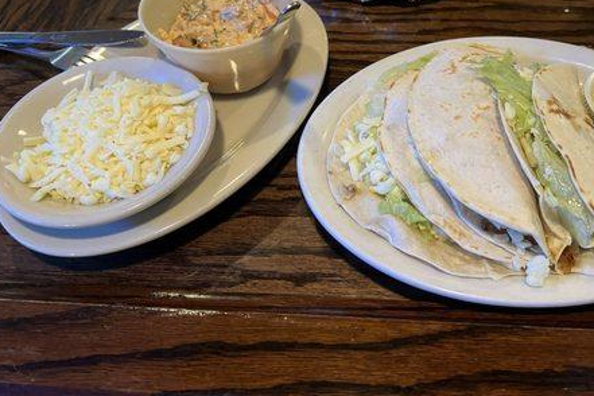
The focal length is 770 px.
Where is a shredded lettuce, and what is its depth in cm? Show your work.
Location: (539, 146)
Edges: (492, 57), (590, 247)
Size in pixels = sqrt((590 - 492)^2 + (247 - 57)^2) = 214 px
True size: about 12.3 cm
Depth = focal length * true size / size in pixels = 770 * 12.3 / 214 = 44.3 cm
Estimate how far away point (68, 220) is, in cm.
43.0
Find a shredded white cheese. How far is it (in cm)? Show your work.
Location: (107, 140)
Edges: (18, 178), (205, 90)
Size in pixels = sqrt((205 - 18)^2 + (178 - 90)^2) = 207 px
True size: about 12.5 cm
Depth = focal length * true size / size in pixels = 770 * 12.5 / 207 = 46.5 cm
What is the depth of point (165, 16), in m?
0.54
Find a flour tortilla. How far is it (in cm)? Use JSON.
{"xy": [586, 169], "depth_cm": 43.3}
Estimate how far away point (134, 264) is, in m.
0.46
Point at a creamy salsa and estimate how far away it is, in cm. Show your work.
Location: (221, 20)
Edges: (159, 34), (275, 8)
Size in pixels = sqrt((275 - 159)^2 + (34 - 8)^2) = 119 px
True size: about 8.2 cm
Depth = focal length * true size / size in pixels = 770 * 8.2 / 119 = 53.1 cm
